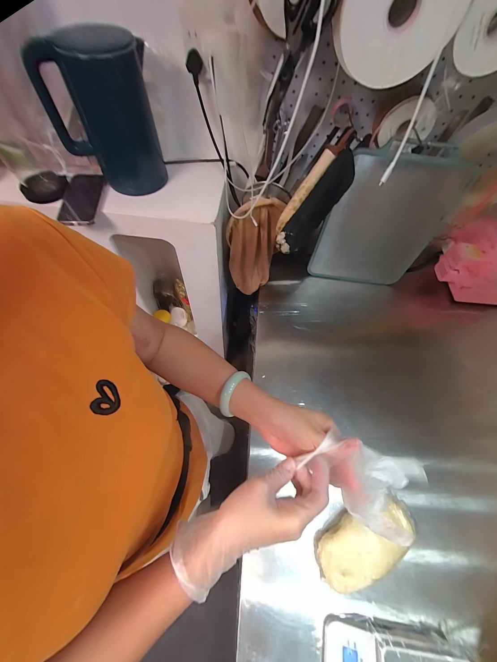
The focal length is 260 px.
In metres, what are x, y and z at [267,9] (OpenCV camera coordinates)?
(0.029, -0.488, 0.389)

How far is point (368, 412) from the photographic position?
108.5 cm

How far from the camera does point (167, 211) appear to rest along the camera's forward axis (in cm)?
61.1

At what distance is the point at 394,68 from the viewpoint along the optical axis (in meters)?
0.383

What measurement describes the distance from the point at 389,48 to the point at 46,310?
0.553 meters

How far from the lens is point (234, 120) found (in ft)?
2.086

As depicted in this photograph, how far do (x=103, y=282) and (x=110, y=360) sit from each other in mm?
72

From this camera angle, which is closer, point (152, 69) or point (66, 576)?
point (66, 576)

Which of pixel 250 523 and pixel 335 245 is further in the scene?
pixel 335 245

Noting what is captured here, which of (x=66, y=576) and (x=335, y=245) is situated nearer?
(x=66, y=576)

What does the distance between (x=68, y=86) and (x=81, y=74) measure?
0.146 ft

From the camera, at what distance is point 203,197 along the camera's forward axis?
63.4cm

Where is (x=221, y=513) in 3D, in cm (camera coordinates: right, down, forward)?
(-2.7, 18.4, 25.9)

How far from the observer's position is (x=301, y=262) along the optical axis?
34.57 inches

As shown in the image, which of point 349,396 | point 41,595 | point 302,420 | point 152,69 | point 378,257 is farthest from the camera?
point 349,396

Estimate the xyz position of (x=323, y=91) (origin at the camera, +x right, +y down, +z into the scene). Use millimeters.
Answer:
(165, -524, 562)

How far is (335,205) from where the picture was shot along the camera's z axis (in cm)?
60.7

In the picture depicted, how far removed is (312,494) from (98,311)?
27.1 cm

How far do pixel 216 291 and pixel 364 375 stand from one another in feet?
2.615

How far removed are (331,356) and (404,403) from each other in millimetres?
426

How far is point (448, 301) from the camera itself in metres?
0.826

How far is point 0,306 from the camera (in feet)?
0.532

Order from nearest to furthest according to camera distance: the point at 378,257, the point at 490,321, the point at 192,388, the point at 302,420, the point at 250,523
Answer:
the point at 250,523 < the point at 302,420 < the point at 192,388 < the point at 378,257 < the point at 490,321
